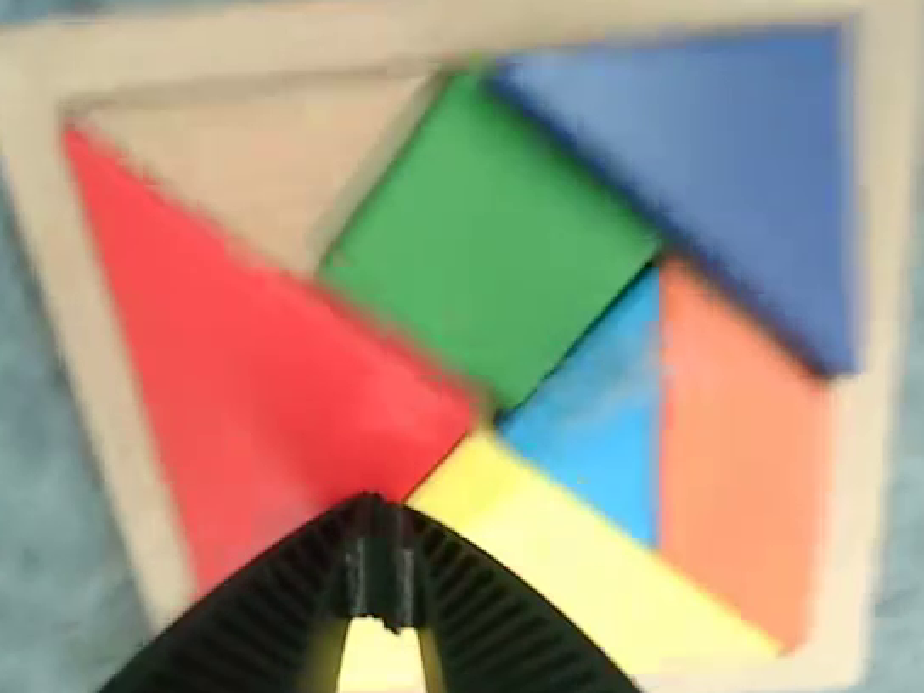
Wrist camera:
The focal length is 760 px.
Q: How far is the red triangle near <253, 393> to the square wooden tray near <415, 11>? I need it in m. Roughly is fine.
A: 0.06 meters.
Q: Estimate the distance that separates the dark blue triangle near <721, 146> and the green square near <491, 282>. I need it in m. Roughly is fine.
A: 0.03 meters.
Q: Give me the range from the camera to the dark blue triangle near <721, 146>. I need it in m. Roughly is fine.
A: 0.10 meters.
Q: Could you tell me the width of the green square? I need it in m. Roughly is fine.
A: 0.04 meters.
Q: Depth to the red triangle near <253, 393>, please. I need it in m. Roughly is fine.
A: 0.11 meters.
